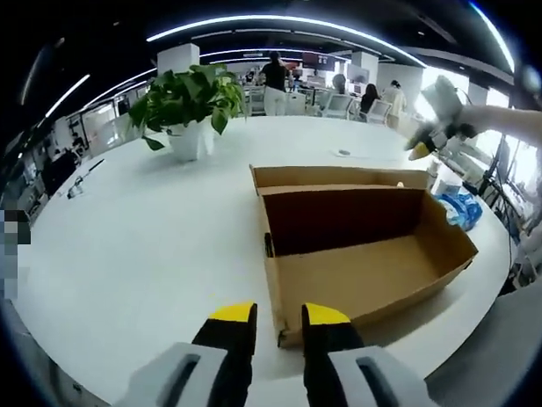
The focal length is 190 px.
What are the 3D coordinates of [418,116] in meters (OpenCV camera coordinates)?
(3.755, -2.390, 3.271)

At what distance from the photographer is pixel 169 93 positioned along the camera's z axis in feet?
1.14

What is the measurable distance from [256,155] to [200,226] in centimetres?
30.2

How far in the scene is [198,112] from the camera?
1.380 ft

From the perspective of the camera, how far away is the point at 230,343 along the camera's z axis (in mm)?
62

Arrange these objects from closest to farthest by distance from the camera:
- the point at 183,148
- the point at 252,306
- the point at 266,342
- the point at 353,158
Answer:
the point at 252,306, the point at 266,342, the point at 183,148, the point at 353,158

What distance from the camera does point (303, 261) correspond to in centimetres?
24.5

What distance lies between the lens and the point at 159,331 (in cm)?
15.8

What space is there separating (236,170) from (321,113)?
2.46 meters

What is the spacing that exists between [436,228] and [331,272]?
207mm

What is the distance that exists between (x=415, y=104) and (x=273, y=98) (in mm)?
3957

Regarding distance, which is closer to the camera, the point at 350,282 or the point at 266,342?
the point at 266,342

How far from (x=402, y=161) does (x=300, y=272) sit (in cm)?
63.0

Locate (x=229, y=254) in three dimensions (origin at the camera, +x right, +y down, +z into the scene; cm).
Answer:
(-6.1, 7.4, 26.0)

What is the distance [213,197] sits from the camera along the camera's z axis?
0.37m

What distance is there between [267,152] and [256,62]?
639.2 centimetres

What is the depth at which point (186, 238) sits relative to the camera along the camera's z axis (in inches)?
11.14

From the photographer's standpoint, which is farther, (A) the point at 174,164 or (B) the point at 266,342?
(A) the point at 174,164

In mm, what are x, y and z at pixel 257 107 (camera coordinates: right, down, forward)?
(-229, -1571, 2742)

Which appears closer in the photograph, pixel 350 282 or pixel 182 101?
pixel 350 282

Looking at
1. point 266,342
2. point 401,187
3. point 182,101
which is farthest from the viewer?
point 182,101

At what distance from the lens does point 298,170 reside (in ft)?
1.22

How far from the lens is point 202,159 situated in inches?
20.77
